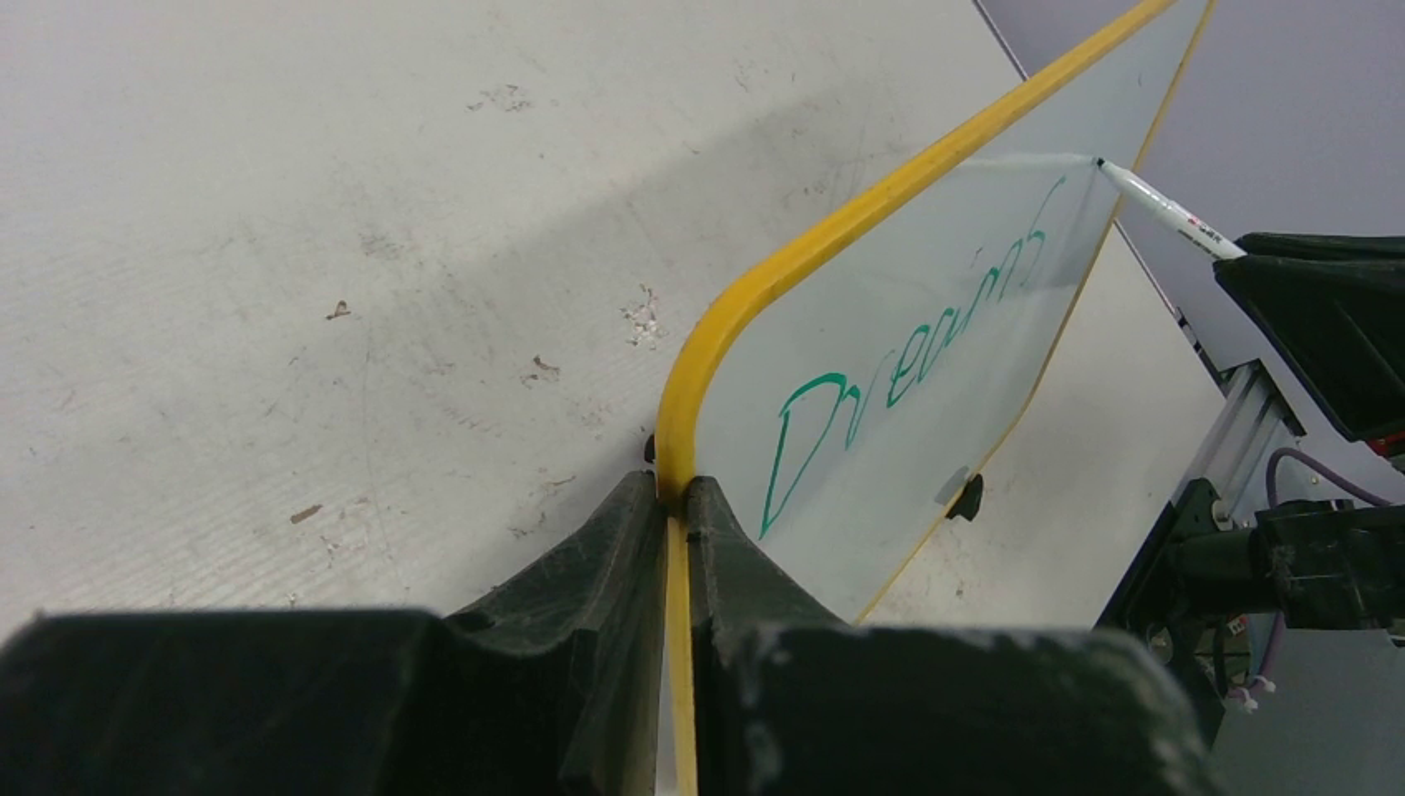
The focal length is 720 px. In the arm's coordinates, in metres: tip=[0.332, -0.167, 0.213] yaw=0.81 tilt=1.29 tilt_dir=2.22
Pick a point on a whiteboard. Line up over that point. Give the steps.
Whiteboard: at (890, 327)
Going straight down, the gripper lands at: (467, 585)
Error right in the image ≈ 0.061 m
Error up in the image ≈ 0.052 m
Image right, in the arm's axes = (cos(yaw), sin(yaw)) = (cos(0.81), sin(0.81)) = (0.689, 0.724)
Image up, in the arm's axes = (-sin(yaw), cos(yaw)) = (-0.724, 0.689)
Move = error right × image right + error up × image up = 0.061 × (0.689, 0.724) + 0.052 × (-0.724, 0.689) = (0.004, 0.080) m
Target = tip + move = (0.332, -0.167) + (0.004, 0.080) = (0.336, -0.087) m
Distance to move = √(0.004² + 0.080²) = 0.080 m
Lined up before the move (within 0.02 m)? 0.080 ≥ 0.02, so no
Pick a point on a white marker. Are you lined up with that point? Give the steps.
White marker: at (1226, 249)
Going straight down, the gripper lands at: (467, 585)
Error right in the image ≈ 0.233 m
Error up in the image ≈ 0.124 m
Image right, in the arm's axes = (cos(yaw), sin(yaw)) = (cos(0.81), sin(0.81)) = (0.689, 0.724)
Image up, in the arm's axes = (-sin(yaw), cos(yaw)) = (-0.724, 0.689)
Move = error right × image right + error up × image up = 0.233 × (0.689, 0.724) + 0.124 × (-0.724, 0.689) = (0.071, 0.254) m
Target = tip + move = (0.332, -0.167) + (0.071, 0.254) = (0.403, 0.087) m
Distance to move = √(0.071² + 0.254²) = 0.264 m
Lined up (within 0.02 m)? 0.264 ≥ 0.02, so no
